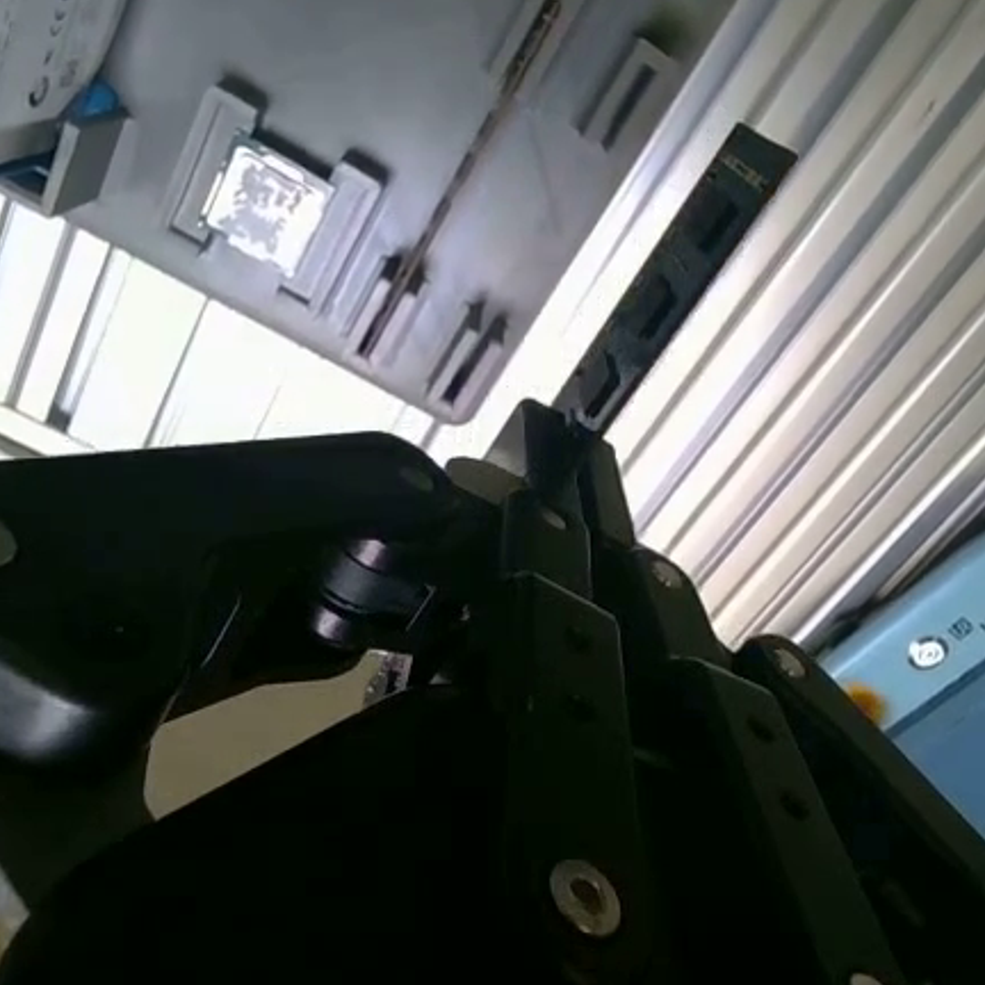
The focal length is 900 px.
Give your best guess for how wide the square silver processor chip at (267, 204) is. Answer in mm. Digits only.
38

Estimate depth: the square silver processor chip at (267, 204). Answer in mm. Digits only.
315

